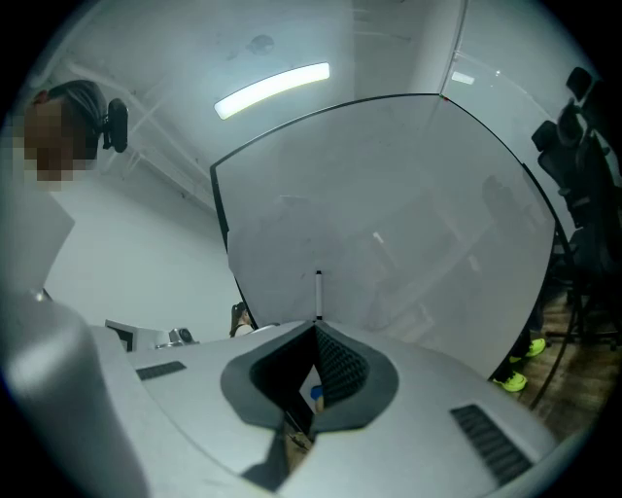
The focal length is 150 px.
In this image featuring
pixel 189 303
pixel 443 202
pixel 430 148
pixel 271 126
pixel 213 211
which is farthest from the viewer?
pixel 213 211

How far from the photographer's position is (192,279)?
151.6cm

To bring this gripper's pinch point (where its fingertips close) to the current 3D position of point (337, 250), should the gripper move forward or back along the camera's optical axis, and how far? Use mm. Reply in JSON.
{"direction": "forward", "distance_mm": 151}

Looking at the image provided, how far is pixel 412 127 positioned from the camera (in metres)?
0.337

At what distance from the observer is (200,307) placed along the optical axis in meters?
1.418

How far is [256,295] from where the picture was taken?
25.4 centimetres

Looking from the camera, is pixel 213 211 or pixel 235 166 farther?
pixel 213 211

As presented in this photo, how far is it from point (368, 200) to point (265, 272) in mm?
245

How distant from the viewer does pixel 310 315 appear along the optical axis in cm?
23.2

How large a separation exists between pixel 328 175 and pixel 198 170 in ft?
7.656

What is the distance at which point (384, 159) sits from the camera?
12.09 inches

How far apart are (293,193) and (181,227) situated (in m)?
2.294

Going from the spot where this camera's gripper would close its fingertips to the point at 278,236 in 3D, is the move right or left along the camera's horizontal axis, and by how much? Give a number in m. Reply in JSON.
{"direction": "left", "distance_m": 0.059}

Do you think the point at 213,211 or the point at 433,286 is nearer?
the point at 433,286

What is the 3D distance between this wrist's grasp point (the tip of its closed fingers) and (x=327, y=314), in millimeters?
138

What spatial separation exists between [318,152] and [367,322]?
0.394 metres

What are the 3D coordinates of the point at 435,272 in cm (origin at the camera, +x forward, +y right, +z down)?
(22.0, 22.4, 4.5)

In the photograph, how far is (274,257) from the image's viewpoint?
0.270m

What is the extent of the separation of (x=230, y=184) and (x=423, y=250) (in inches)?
18.74

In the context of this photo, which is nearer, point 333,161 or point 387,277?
point 387,277

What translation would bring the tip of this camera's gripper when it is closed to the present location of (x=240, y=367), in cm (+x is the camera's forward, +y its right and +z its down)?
(-5.8, -2.3, -0.3)

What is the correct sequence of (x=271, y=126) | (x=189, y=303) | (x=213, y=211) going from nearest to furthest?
(x=189, y=303) → (x=271, y=126) → (x=213, y=211)

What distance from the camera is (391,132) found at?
0.336 metres

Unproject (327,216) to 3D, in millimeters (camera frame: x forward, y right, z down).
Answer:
(280, 28, -61)

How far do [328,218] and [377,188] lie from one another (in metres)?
0.127

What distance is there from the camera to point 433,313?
0.201m

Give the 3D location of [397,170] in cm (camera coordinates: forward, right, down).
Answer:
(29.3, 19.6, -18.0)
